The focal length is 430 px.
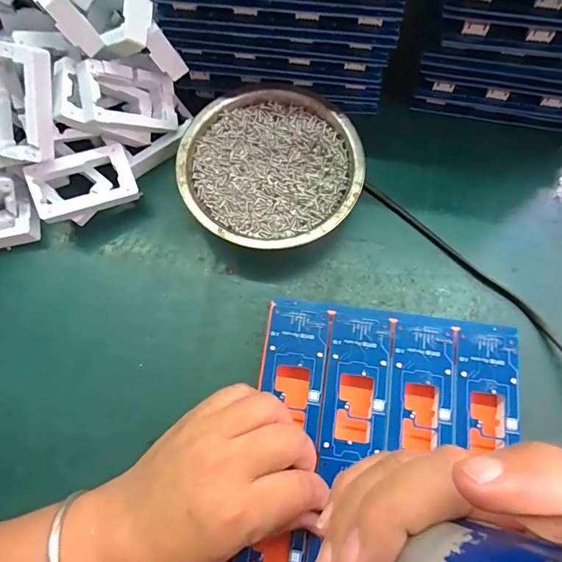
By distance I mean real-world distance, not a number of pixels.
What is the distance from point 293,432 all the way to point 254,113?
0.745 ft

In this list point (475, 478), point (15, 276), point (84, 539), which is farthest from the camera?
point (15, 276)

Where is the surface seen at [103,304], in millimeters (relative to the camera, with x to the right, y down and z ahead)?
(-130, 17, 314)

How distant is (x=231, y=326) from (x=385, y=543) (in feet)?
0.651

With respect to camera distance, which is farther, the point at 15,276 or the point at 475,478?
the point at 15,276

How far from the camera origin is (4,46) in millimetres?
257

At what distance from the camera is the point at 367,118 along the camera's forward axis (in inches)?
13.69

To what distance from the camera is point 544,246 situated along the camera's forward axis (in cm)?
32.1

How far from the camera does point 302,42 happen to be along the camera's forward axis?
0.299m

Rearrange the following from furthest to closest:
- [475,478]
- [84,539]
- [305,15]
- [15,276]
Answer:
[15,276] → [305,15] → [84,539] → [475,478]

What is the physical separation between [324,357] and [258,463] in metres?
0.085

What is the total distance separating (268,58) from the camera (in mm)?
318

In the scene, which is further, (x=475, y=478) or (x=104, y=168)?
(x=104, y=168)

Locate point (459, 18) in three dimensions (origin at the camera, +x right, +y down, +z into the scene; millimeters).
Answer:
(114, -168, 274)

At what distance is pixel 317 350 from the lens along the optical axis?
0.281m

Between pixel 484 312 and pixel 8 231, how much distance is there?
34.9 centimetres

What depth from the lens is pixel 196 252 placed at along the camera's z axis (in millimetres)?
322

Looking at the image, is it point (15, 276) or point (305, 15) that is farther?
point (15, 276)

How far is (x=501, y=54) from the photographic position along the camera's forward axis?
0.299m

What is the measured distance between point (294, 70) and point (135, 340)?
23.2 centimetres

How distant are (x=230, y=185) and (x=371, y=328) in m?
0.141

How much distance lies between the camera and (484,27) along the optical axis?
0.276m

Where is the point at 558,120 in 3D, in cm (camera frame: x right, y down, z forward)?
(21.8, -12.6, 33.6)
